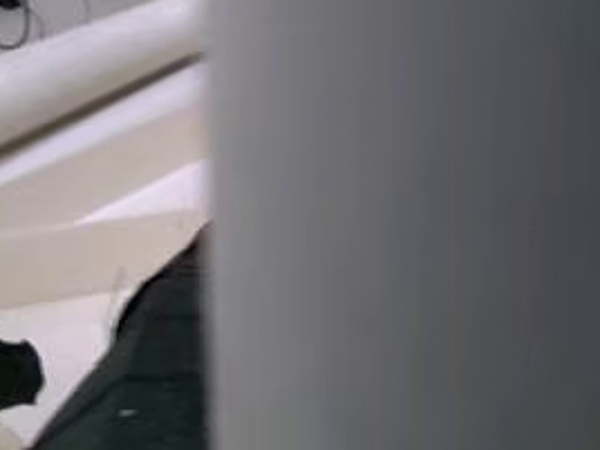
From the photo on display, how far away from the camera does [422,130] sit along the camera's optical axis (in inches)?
1.93

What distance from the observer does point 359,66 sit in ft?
0.16

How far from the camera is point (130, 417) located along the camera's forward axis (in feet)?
0.23

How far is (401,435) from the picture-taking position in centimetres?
5.8

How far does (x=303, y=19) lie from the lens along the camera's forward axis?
0.05 m

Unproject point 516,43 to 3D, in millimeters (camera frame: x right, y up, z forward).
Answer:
(11, 9, 45)

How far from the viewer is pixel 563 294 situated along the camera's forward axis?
0.165ft

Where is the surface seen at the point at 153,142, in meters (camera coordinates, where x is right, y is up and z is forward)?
(-0.075, 0.043, 0.466)

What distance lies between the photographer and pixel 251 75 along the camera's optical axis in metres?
0.05

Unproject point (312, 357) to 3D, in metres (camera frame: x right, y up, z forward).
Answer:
(0.001, -0.008, 0.058)

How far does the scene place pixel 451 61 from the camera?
47mm

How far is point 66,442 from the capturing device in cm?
7.0

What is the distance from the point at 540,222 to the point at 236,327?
2.2 centimetres

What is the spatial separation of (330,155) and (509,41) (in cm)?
1.2
